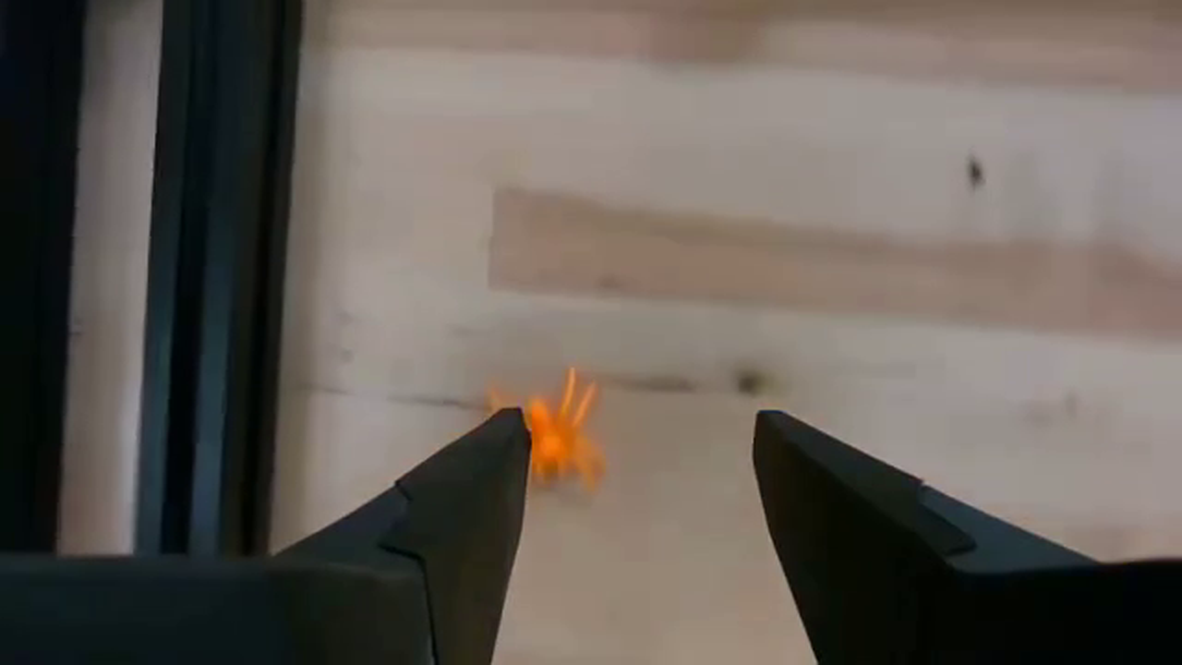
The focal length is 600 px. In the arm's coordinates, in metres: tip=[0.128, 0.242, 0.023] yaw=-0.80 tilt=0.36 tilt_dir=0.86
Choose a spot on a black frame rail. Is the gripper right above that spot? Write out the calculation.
Black frame rail: pixel (218, 278)
Where the gripper would land: (643, 420)
Error right in the picture: about -0.090 m
Error up in the picture: about 0.032 m
Picture right, in the arm's axes = (cos(yaw), sin(yaw)) = (cos(-0.80), sin(-0.80)) = (0.697, -0.717)
Picture up, in the arm's axes = (-sin(yaw), cos(yaw)) = (0.717, 0.697)
Move = error right * picture right + error up * picture up = -0.090 * (0.697, -0.717) + 0.032 * (0.717, 0.697) = (-0.040, 0.087) m
Target = tip + move = (0.128, 0.242) + (-0.040, 0.087) = (0.088, 0.329) m
Distance to move = sqrt((-0.040)^2 + 0.087^2) = 0.096 m
Lined up (within 0.02 m)? 0.096 >= 0.02, so no
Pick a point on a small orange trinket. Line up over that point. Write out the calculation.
Small orange trinket: pixel (560, 429)
Where the gripper would land: (643, 420)
Error right in the picture: about -0.019 m
Error up in the picture: about -0.002 m
Picture right, in the arm's axes = (cos(yaw), sin(yaw)) = (cos(-0.80), sin(-0.80)) = (0.697, -0.717)
Picture up, in the arm's axes = (-sin(yaw), cos(yaw)) = (0.717, 0.697)
Move = error right * picture right + error up * picture up = -0.019 * (0.697, -0.717) + (-0.002) * (0.717, 0.697) = (-0.015, 0.012) m
Target = tip + move = (0.128, 0.242) + (-0.015, 0.012) = (0.113, 0.254) m
Distance to move = sqrt((-0.015)^2 + 0.012^2) = 0.019 m
Lined up to begin with (within 0.02 m)? 0.019 < 0.02, so yes
